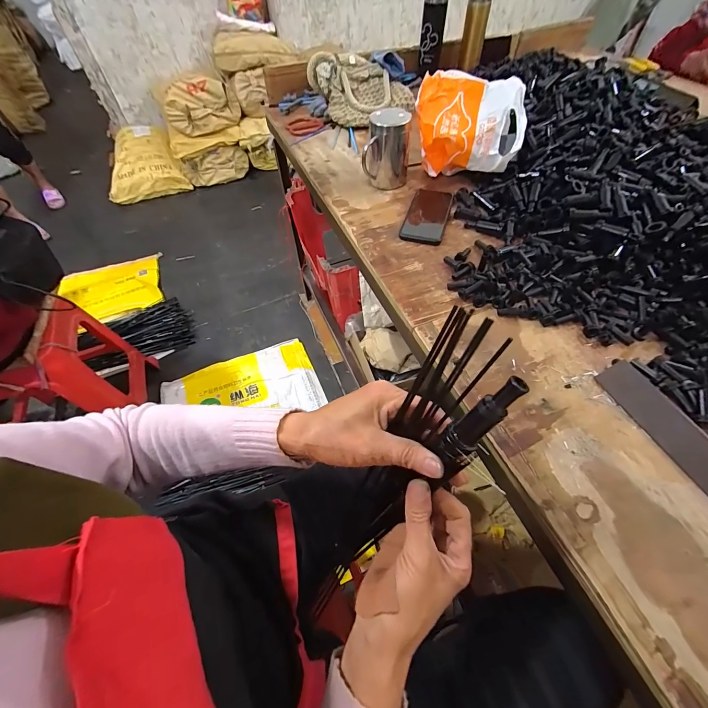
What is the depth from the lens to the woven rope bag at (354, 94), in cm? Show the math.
Edges: (311, 89), (410, 89)
Real span parallel to the image plane: about 25.8 cm
Span in the image = 410 - 311 = 99 px
Focal length: about 330 px
Distance from the camera = focal length * real span / span in the image = 330 * 25.8 / 99 = 86.0 cm
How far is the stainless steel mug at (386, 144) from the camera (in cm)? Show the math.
Edges: (389, 107), (382, 190)
Real span parallel to the image plane: about 16.7 cm
Span in the image = sqrt((389 - 382)^2 + (190 - 107)^2) = 83 px
Distance from the camera = focal length * real span / span in the image = 330 * 16.7 / 83 = 66.4 cm
